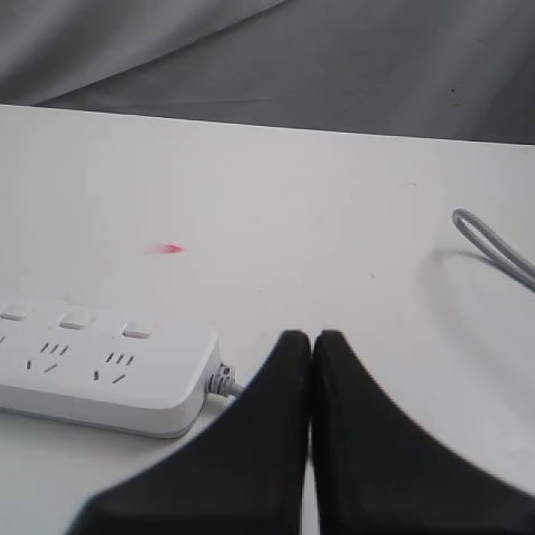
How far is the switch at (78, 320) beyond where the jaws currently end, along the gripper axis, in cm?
21.3 centimetres along the approach axis.

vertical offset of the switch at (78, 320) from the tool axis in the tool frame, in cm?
You'd move 9.4 centimetres down.

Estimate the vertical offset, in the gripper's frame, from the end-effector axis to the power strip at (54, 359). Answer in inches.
The gripper should go 4.0 inches down.

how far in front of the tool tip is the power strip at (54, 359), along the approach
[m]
Roughly 0.179 metres.

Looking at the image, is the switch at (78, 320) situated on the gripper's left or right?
Left, no doubt.

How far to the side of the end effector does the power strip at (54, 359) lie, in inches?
Around 5.7 inches to the left.

